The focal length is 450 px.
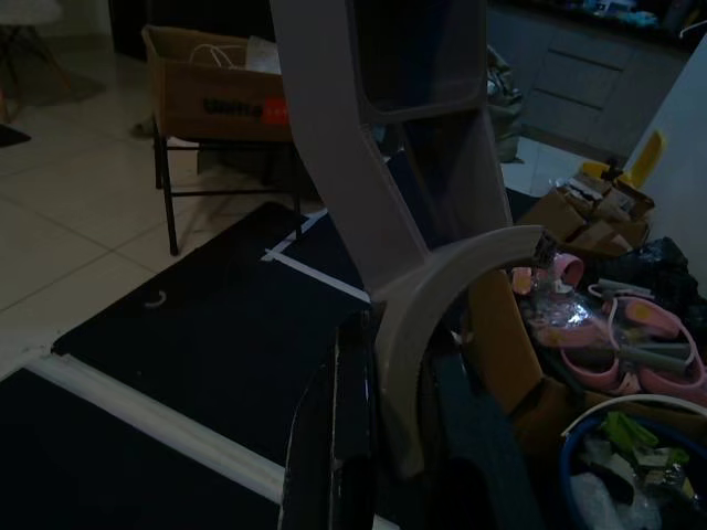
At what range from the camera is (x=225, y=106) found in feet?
3.550

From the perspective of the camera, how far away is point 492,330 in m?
0.988

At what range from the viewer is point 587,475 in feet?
2.201

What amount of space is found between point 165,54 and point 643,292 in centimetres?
131.8

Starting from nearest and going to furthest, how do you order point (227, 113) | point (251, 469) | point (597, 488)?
1. point (597, 488)
2. point (251, 469)
3. point (227, 113)

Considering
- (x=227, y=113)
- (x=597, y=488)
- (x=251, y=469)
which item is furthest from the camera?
(x=227, y=113)

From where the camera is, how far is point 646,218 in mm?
1432

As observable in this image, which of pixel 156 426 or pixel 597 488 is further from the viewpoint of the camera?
pixel 156 426

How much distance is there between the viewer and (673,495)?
2.132 ft

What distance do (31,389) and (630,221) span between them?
163.0cm

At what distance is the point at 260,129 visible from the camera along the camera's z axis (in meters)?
1.154

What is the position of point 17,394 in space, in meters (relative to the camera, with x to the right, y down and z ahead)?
(-0.670, 0.268, 0.889)

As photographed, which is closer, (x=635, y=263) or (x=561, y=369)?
(x=561, y=369)

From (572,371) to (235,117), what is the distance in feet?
3.052

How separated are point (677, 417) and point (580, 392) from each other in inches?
5.77

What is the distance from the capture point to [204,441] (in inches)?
34.34

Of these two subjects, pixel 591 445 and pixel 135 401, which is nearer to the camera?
pixel 591 445

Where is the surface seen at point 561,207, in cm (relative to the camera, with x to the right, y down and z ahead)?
(68.3, -17.4, 148.3)

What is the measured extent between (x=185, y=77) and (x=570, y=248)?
0.999m

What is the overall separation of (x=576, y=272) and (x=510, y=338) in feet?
0.894

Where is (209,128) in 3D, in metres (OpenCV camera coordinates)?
(-0.358, -0.322, 1.102)

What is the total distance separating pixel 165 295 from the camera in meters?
1.194

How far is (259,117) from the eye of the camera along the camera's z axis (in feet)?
3.710
